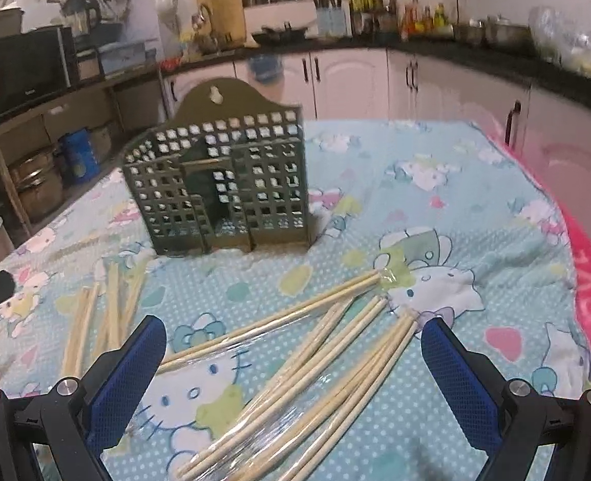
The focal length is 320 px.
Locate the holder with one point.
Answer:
(226, 184)

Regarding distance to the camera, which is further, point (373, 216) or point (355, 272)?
point (373, 216)

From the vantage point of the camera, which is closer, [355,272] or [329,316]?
[329,316]

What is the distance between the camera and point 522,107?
17.80 inches

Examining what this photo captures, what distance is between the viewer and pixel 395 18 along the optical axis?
1.602 meters

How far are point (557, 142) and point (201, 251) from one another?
0.563 meters

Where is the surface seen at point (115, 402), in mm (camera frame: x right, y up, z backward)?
(-48, -44, -67)

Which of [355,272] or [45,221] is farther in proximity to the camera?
[45,221]

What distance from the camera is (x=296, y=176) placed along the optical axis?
270 mm

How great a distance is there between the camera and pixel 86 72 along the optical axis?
0.935m

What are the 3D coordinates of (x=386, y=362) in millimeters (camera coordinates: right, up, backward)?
(60, -81, -191)

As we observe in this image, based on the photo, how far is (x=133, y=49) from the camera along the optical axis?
126.8 cm

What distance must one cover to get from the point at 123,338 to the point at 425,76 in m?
1.176

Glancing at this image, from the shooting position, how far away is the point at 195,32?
1628 millimetres

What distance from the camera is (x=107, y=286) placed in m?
0.285

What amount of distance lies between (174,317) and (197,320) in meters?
0.023

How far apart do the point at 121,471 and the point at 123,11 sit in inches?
89.32

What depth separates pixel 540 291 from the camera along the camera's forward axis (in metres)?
0.210
